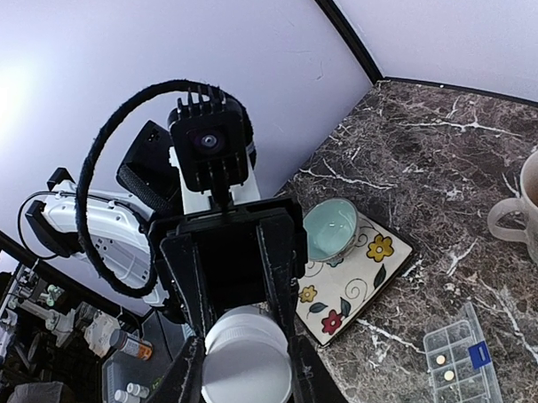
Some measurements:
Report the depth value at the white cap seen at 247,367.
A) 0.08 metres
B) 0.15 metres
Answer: A
